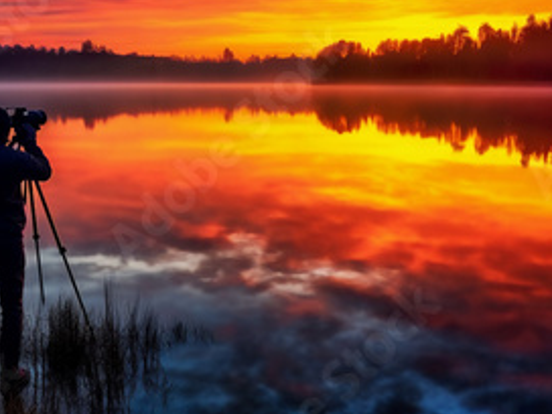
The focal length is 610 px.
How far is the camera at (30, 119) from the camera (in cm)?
633.8
